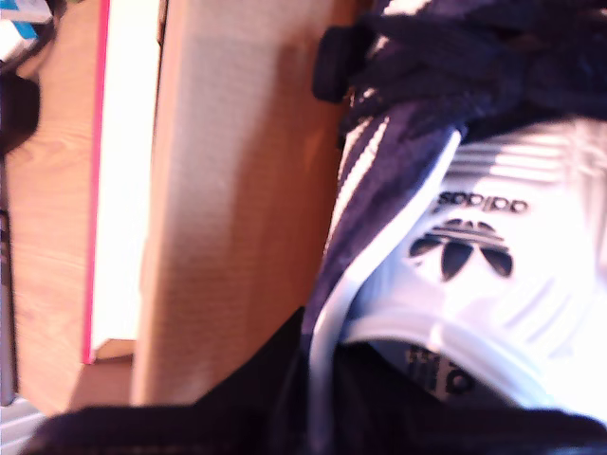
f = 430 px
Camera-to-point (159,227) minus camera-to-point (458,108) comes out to 2.8 centimetres.
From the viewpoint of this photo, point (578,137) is 9.8 centimetres away.
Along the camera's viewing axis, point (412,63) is 11.6 centimetres out.
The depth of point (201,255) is 14.0 centimetres.
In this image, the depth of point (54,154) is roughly 43.7 centimetres.
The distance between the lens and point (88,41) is 39.0 centimetres.
